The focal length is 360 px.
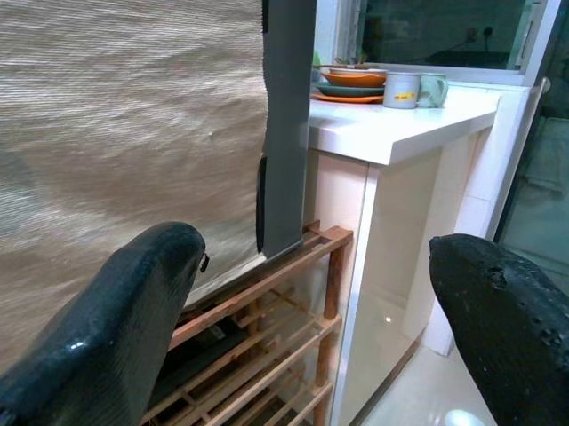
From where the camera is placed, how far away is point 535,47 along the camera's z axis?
843 mm

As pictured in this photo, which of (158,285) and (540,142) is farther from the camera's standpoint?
(540,142)

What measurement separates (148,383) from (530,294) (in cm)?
7.7

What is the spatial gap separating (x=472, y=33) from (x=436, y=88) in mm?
358

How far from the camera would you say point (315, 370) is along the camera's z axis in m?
0.73

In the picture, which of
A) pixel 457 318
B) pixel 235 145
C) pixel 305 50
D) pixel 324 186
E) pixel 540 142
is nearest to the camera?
pixel 457 318

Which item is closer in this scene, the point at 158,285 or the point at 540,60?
the point at 158,285

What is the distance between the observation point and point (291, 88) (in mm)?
405

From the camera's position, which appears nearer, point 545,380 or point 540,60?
point 545,380

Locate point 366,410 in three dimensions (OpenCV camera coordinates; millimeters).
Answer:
(212, 518, 918)

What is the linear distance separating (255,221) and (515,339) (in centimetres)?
36.2

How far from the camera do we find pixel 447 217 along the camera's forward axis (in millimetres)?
932

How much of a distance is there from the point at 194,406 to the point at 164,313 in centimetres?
47.7

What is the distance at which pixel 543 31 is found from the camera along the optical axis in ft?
2.73

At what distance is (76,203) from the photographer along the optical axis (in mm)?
262

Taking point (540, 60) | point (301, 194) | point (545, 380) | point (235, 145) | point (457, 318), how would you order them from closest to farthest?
point (545, 380)
point (457, 318)
point (235, 145)
point (301, 194)
point (540, 60)

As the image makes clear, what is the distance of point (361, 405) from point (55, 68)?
922 millimetres

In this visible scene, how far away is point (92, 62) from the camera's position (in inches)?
9.49

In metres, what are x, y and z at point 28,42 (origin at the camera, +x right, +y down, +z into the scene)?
(-0.153, -0.100, 0.215)

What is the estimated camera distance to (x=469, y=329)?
83mm

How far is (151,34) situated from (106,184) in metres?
0.12

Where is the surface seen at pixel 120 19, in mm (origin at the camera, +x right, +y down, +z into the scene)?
(-113, -131, 246)

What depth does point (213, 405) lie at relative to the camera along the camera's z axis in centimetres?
48.7
